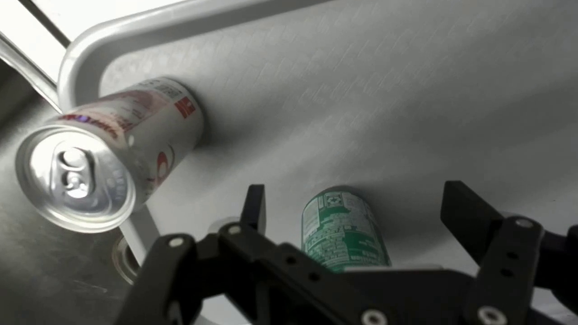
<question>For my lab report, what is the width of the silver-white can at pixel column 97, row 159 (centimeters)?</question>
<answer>5</answer>
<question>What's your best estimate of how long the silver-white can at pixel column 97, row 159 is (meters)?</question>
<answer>0.11</answer>
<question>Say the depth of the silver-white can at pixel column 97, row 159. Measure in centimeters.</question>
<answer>14</answer>
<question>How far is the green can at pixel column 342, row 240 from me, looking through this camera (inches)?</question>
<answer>8</answer>
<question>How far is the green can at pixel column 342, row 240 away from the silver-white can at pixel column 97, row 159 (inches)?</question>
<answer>5</answer>
